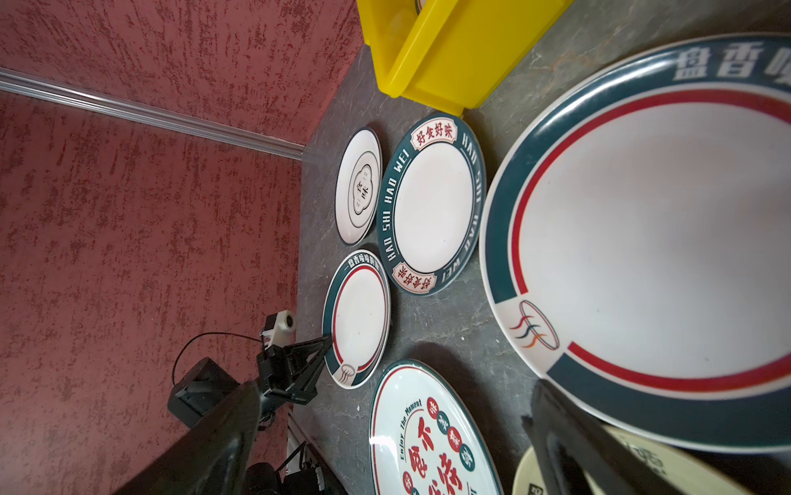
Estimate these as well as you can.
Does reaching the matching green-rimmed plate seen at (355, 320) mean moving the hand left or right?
The answer is left.

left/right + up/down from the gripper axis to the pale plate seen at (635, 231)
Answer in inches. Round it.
To line the gripper up with the pale plate seen at (635, 231) in its own frame, it should move 5 in right and 1 in up.

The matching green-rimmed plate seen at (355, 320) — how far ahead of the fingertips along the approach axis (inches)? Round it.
Looks like 11 in.

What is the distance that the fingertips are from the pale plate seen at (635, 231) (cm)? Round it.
I'd put it at 16 cm.

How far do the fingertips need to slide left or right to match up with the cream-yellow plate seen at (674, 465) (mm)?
129 mm right, roughly.

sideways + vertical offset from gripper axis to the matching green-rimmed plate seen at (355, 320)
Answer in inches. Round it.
Move the gripper 2 in left and 9 in down.

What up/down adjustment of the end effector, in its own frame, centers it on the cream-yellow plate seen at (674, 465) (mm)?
The gripper's vertical error to the cream-yellow plate seen at (674, 465), expressed in its own frame, is 53 mm down.

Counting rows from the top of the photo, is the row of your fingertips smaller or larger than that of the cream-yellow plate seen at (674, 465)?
The row number is smaller for the fingertips.

